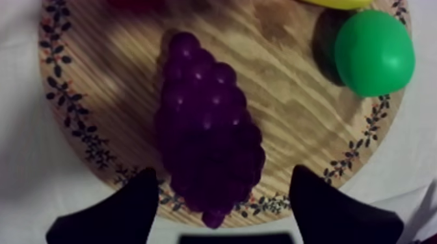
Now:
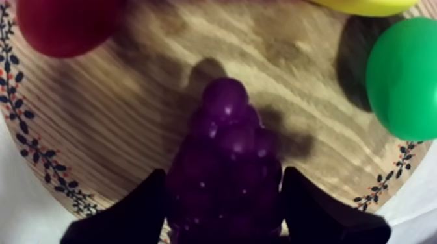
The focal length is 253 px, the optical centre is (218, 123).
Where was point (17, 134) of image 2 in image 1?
[49, 77]
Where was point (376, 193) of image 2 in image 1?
[349, 159]
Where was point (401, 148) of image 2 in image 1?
[367, 119]
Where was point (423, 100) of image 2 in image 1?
[375, 58]
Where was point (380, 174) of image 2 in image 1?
[351, 141]
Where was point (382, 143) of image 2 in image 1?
[351, 113]
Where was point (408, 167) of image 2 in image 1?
[375, 138]
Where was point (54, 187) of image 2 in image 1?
[72, 132]
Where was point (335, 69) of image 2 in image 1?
[311, 49]
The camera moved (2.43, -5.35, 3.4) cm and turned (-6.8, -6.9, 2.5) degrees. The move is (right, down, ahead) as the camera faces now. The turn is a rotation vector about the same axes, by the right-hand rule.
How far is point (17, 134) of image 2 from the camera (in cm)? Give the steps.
Match in image 1: (49, 77)
Lens distortion: too large to triangulate
Depth ≈ 12.3 cm
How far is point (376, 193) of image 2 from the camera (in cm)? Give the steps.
Match in image 1: (349, 159)
Lens distortion: too large to triangulate
Depth ≈ 17.0 cm
